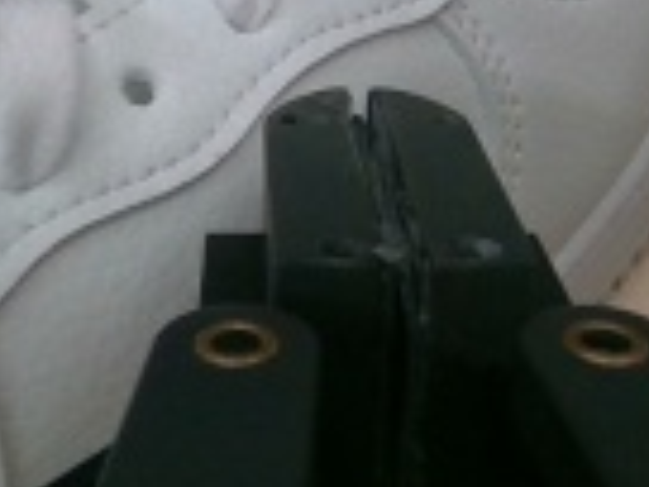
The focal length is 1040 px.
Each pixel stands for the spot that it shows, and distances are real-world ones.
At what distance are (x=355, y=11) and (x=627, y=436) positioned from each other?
0.198 feet

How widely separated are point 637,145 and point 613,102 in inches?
0.47

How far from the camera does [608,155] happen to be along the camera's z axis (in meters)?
0.140

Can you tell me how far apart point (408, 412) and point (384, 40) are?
4.6 centimetres

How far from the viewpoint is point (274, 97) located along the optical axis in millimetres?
101

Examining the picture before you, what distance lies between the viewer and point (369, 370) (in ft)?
0.263

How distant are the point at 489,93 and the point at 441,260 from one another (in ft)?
0.152

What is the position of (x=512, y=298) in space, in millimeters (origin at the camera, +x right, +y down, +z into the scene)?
(14, 4, 79)

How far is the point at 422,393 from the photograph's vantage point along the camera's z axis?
0.079 meters

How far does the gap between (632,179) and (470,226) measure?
7.4 cm

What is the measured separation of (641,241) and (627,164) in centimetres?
2.8

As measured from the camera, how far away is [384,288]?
79 millimetres

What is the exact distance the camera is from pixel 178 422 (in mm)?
65

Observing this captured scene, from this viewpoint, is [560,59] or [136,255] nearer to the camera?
[136,255]

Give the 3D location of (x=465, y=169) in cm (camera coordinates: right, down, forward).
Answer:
(1.2, -0.7, 9.2)

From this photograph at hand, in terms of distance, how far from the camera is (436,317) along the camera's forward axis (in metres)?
0.078

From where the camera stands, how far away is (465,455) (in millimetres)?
80

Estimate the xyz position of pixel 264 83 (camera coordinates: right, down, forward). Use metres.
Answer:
(-0.006, -0.016, 0.101)

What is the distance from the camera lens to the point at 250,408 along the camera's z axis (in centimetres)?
6.6
